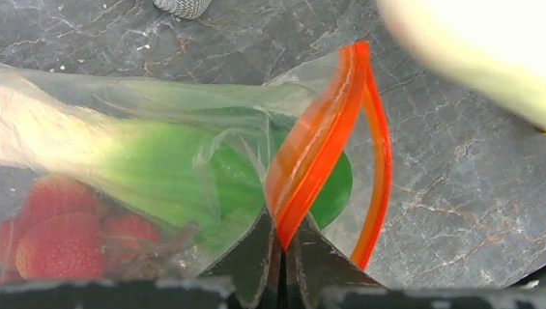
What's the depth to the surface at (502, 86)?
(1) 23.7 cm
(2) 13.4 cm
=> 2
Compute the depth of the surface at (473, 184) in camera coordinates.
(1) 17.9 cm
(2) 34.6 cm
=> 2
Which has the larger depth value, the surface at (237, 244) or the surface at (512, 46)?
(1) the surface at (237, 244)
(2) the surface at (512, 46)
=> 2
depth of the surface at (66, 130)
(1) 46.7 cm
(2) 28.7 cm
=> 2
